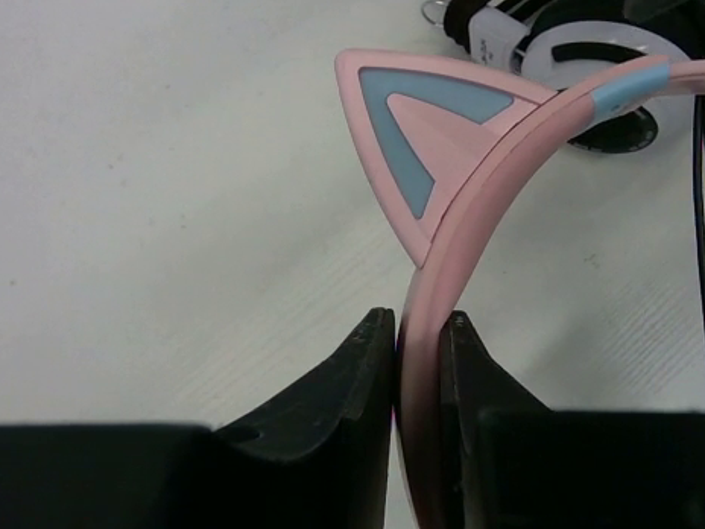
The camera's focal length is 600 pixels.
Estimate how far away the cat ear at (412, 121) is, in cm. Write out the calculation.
Real size ≈ 4.1 cm
Edges: (336, 62), (473, 169)
Apparent size = √((473 - 336)² + (169 - 62)²) = 174 px
Depth = focal length × real size / apparent size = 600 × 4.1 / 174 = 14.1 cm
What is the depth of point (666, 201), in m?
0.373
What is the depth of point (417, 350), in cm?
12.7
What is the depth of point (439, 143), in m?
0.134
